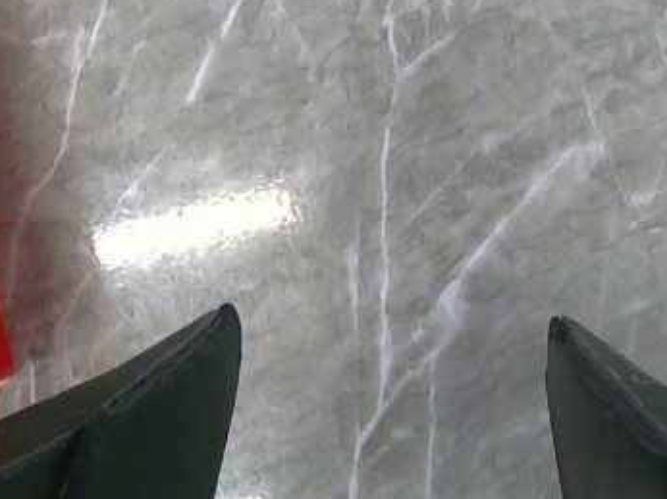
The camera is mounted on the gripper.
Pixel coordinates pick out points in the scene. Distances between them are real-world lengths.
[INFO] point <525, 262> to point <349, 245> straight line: 7.2 cm
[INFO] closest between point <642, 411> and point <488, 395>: Point <642, 411>
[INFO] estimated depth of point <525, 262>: 30.2 cm
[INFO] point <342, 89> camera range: 30.4 cm
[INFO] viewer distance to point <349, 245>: 30.2 cm
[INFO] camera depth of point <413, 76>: 30.4 cm
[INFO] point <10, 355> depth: 29.4 cm
